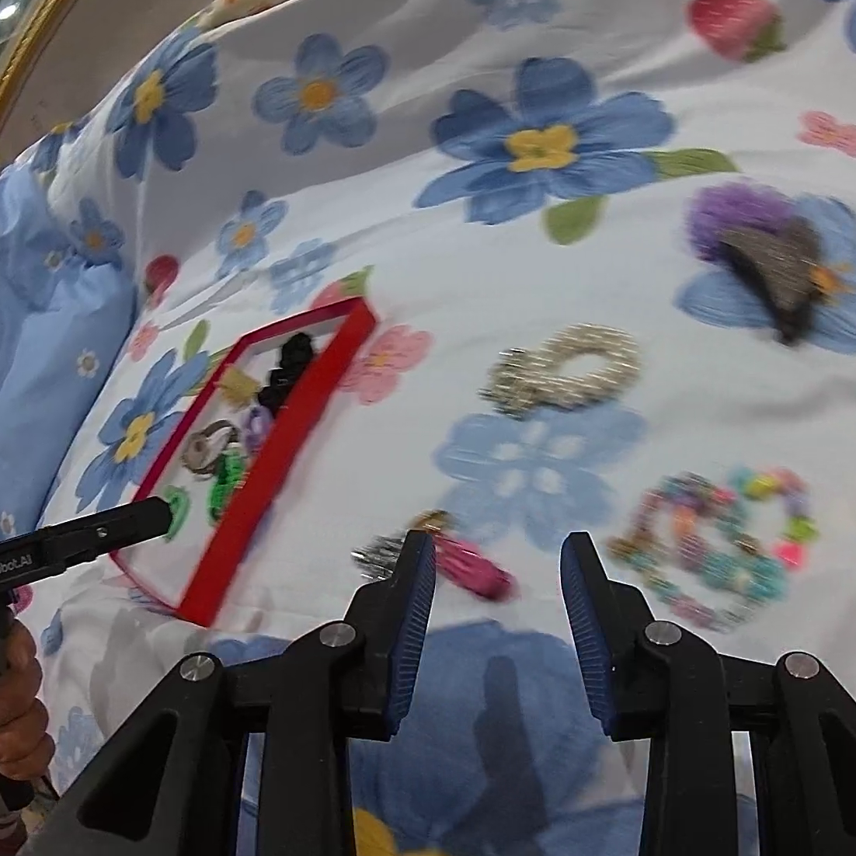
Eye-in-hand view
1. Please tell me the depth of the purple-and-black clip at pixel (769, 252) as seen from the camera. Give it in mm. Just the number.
227
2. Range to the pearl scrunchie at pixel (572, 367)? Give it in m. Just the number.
0.268
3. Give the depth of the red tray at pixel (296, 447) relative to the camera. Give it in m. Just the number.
0.322
